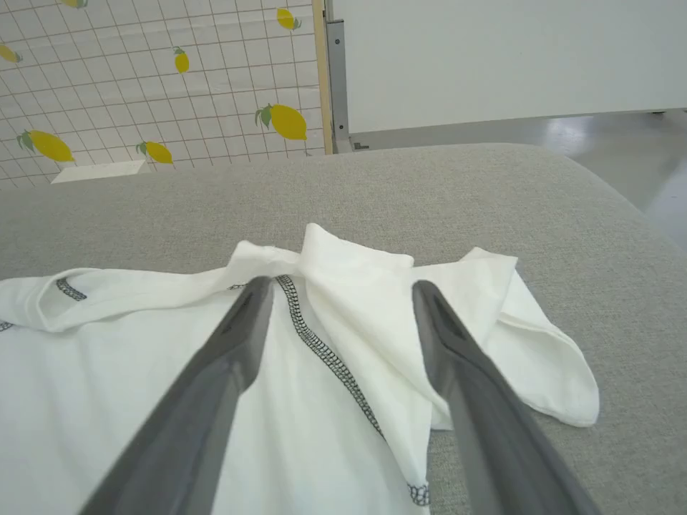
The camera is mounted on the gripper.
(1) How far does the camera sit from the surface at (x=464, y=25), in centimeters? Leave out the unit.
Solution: 88.0
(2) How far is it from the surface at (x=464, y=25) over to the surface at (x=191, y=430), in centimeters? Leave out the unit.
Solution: 107.6
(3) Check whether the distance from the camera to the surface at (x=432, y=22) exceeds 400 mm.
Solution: Yep
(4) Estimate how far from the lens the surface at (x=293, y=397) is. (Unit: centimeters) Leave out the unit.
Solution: 17.8
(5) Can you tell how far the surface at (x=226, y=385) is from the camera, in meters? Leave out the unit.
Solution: 0.075
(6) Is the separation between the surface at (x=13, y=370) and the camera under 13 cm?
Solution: Nope
